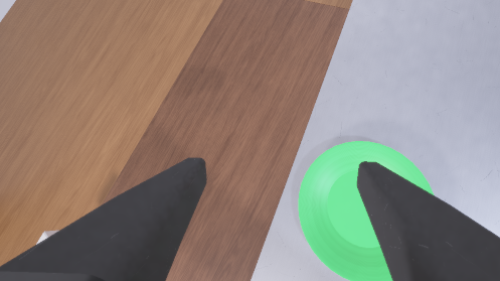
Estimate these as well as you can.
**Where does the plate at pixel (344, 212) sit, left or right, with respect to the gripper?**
Right

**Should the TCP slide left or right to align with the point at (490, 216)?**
Right

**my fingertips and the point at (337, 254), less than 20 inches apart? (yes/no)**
Yes

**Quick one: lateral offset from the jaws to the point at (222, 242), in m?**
Left: 0.101 metres

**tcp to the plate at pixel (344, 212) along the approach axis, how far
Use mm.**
220 millimetres

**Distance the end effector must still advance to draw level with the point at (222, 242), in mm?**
248 millimetres

